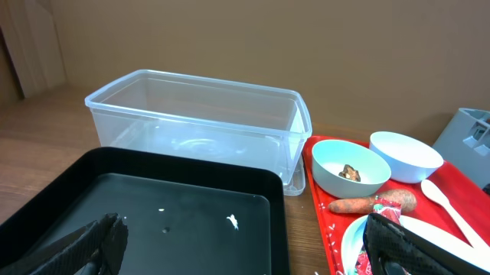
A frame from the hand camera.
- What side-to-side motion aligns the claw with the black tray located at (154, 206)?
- left: 116 mm
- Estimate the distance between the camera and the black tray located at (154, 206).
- 317 mm
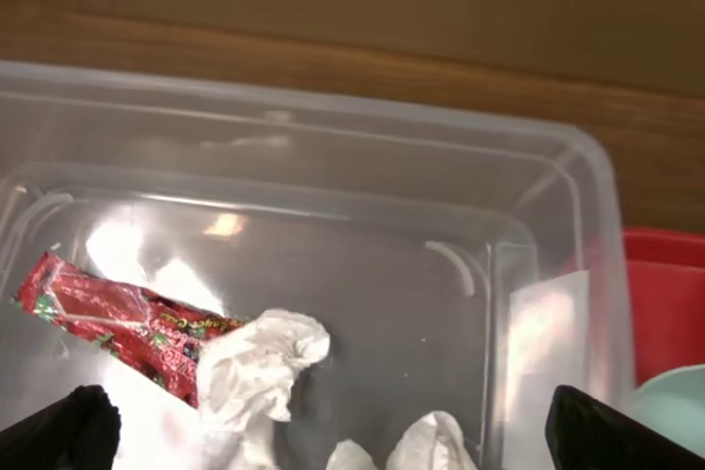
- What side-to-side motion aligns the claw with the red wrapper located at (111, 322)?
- left: 116 mm
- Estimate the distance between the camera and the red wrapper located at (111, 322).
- 236 mm
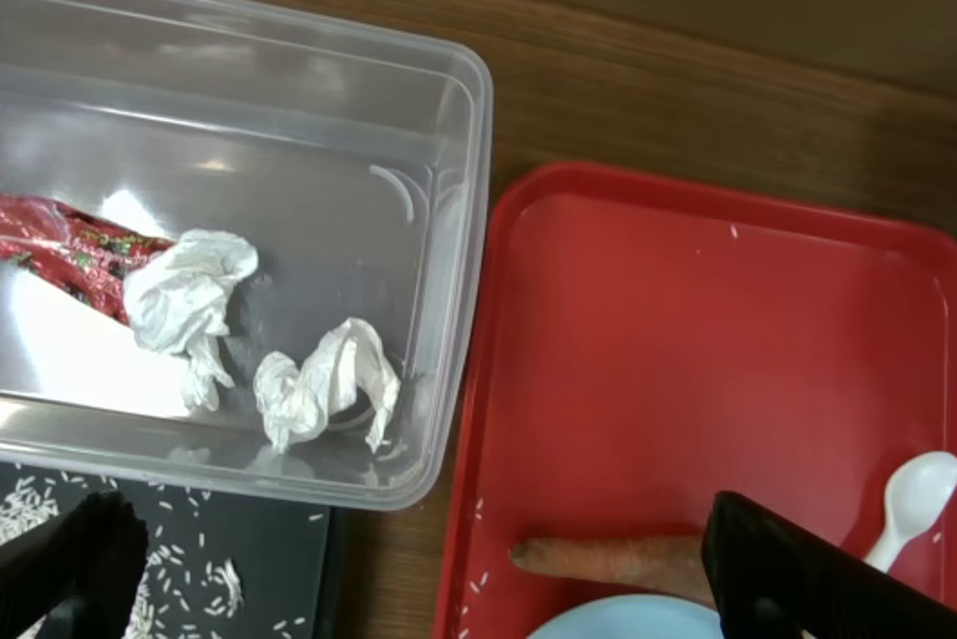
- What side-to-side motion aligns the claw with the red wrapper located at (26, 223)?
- left: 200 mm
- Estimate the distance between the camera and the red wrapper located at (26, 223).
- 293 mm
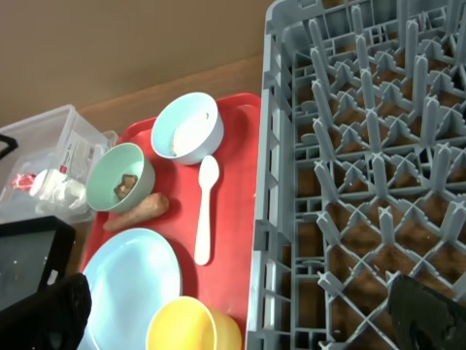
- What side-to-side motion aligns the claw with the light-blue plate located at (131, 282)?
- left: 154 mm
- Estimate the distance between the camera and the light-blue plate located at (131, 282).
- 441 mm
